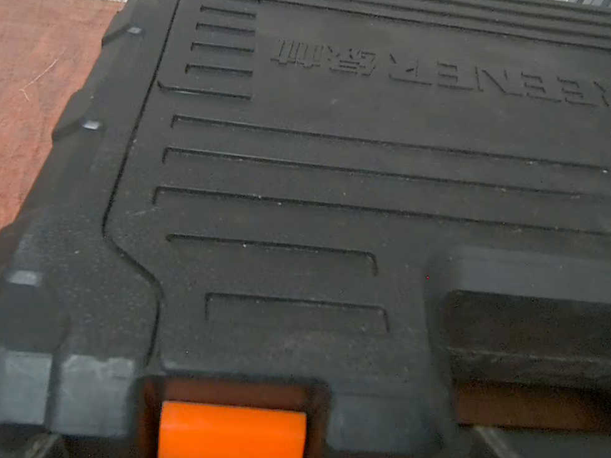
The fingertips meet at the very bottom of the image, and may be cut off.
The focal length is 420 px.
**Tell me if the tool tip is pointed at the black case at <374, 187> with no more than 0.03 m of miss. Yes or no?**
No.

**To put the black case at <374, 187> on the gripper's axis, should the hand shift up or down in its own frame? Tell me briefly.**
The gripper should go up.

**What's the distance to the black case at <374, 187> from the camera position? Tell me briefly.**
Estimated at 0.141 m.

